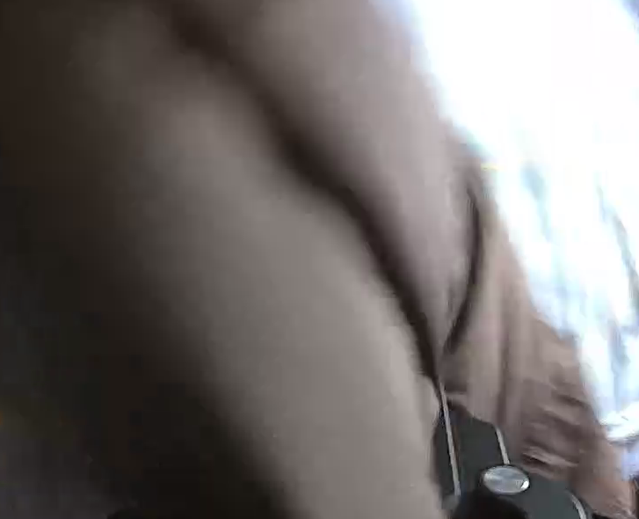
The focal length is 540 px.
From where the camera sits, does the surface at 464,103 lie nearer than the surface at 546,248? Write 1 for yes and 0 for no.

1

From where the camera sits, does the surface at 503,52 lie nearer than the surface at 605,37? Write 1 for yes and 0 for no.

1

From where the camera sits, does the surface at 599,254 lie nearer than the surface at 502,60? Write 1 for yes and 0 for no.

0

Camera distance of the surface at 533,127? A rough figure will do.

~332 millimeters.

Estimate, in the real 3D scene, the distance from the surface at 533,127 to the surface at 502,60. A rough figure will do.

~53 millimeters.

